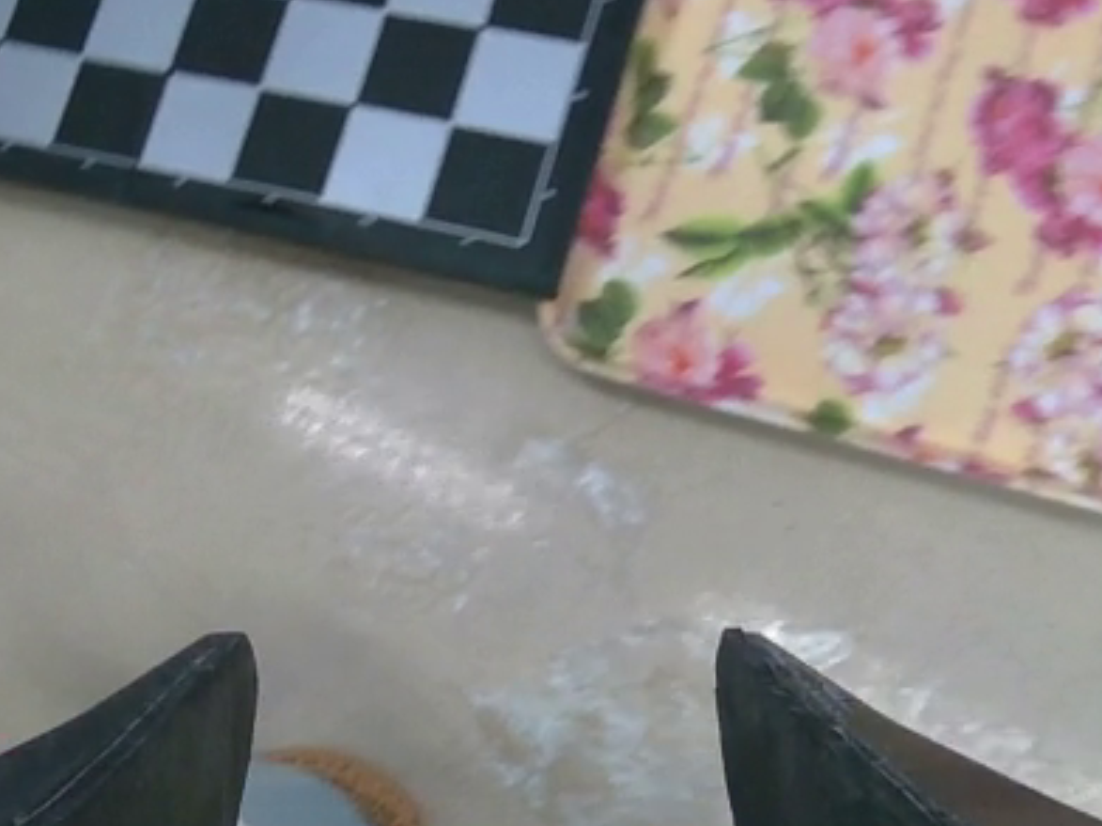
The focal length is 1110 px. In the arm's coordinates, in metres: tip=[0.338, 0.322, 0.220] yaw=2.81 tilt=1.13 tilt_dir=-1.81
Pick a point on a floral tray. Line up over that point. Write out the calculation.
Floral tray: at (965, 190)
Spot straight below the gripper: (620, 736)
Gap right in the image ≈ 0.114 m
Gap up in the image ≈ 0.166 m
Image right, in the arm's axes = (cos(yaw), sin(yaw)) = (cos(2.81), sin(2.81)) = (-0.946, 0.326)
Image up, in the arm's axes = (-sin(yaw), cos(yaw)) = (-0.326, -0.946)
Move = gap right × image right + gap up × image up = 0.114 × (-0.946, 0.326) + 0.166 × (-0.326, -0.946) = (-0.162, -0.120) m
New position = tip + move = (0.338, 0.322) + (-0.162, -0.120) = (0.176, 0.202) m
Distance to move = √((-0.162)² + (-0.120)²) = 0.202 m
Lined up to begin with (within 0.02 m)? 0.202 ≥ 0.02, so no
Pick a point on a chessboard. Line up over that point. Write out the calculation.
Chessboard: at (345, 40)
Spot straight below the gripper: (620, 736)
Gap right in the image ≈ -0.083 m
Gap up in the image ≈ 0.233 m
Image right, in the arm's axes = (cos(yaw), sin(yaw)) = (cos(2.81), sin(2.81)) = (-0.946, 0.326)
Image up, in the arm's axes = (-sin(yaw), cos(yaw)) = (-0.326, -0.946)
Move = gap right × image right + gap up × image up = -0.083 × (-0.946, 0.326) + 0.233 × (-0.326, -0.946) = (0.003, -0.247) m
New position = tip + move = (0.338, 0.322) + (0.003, -0.247) = (0.341, 0.075) m
Distance to move = √(0.003² + (-0.247)²) = 0.247 m
Lined up to begin with (within 0.02 m)? 0.247 ≥ 0.02, so no
